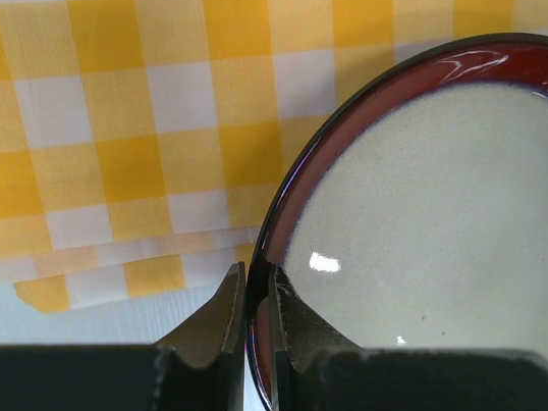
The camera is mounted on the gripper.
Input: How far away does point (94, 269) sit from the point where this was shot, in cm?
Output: 16.7
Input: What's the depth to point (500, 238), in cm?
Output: 16.4
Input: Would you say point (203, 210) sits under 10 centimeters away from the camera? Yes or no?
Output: No
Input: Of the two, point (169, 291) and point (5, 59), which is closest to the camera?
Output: point (5, 59)
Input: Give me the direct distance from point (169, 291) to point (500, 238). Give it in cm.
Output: 14.0
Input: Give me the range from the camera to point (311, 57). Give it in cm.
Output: 15.6
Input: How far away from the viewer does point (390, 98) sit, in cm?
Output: 13.7
